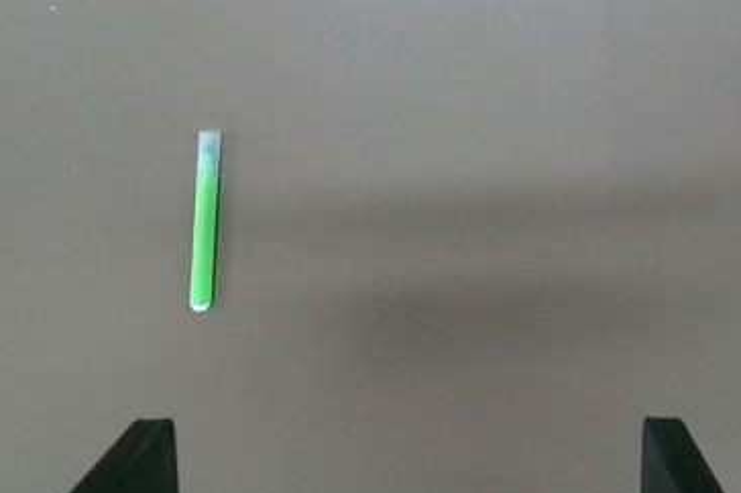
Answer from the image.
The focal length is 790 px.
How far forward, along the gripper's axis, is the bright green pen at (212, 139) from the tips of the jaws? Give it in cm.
40.3

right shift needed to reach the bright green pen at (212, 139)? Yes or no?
No.

